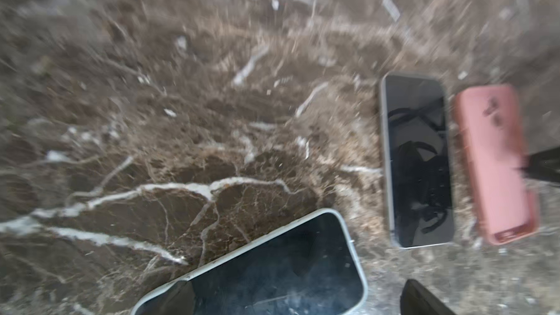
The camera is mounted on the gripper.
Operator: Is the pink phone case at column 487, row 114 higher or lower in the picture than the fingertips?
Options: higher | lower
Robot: higher
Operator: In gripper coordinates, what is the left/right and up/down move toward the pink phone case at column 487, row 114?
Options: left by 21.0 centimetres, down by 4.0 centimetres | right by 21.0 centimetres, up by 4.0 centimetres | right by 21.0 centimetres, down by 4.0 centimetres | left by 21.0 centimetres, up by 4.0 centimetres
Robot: right by 21.0 centimetres, up by 4.0 centimetres
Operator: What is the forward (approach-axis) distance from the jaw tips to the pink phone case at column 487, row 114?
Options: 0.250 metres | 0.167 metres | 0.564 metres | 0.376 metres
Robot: 0.167 metres
